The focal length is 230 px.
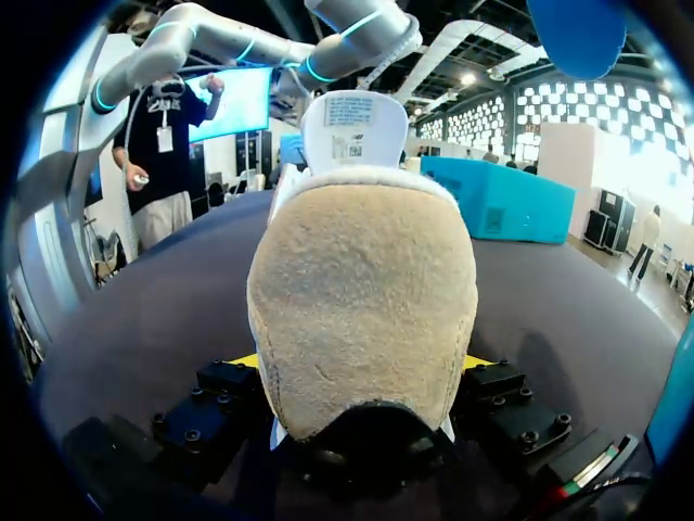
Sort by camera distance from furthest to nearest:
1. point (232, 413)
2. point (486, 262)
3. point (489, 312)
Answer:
point (486, 262) > point (489, 312) > point (232, 413)

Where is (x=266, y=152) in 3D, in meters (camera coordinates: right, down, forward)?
(-2.104, -2.506, 4.244)

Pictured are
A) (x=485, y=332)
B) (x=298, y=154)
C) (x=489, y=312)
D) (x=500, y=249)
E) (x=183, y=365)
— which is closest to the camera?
(x=183, y=365)

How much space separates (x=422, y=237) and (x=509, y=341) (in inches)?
6.47

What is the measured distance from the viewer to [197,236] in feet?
1.22

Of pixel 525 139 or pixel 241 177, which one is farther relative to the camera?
pixel 525 139

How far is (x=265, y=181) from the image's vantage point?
4279mm

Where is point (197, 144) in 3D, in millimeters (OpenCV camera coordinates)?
(-2088, -1550, 2033)

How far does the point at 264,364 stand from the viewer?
61 mm

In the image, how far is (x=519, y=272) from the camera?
26.6 centimetres

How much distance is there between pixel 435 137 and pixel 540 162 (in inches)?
131.93

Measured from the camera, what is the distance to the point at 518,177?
1.054 ft

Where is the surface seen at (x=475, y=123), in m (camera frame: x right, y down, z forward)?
(3.419, -4.334, 5.275)

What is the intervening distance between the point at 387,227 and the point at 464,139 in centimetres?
751.1

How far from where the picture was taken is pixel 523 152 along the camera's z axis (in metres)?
4.50

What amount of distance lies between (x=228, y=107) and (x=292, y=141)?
1.42 meters

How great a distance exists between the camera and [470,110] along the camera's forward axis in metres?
5.27

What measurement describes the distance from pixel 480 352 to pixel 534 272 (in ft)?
0.68

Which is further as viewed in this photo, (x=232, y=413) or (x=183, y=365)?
(x=183, y=365)

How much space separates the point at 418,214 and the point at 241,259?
28.4cm

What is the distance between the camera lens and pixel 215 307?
0.611 feet

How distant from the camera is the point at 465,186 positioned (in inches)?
15.32

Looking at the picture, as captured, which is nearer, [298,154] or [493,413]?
[493,413]
